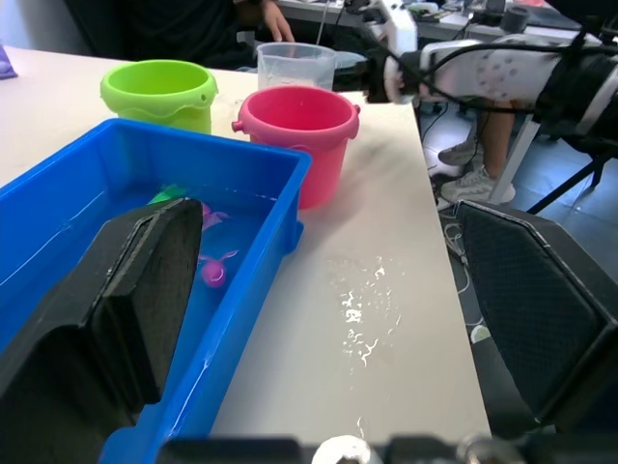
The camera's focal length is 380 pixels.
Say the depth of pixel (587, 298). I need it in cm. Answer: About 5.8 centimetres.
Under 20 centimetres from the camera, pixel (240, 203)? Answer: No.
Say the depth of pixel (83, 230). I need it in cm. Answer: About 32.7 centimetres.
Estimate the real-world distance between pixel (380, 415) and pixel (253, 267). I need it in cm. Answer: About 12.1 centimetres.
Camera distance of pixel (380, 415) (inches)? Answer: About 9.1 inches.
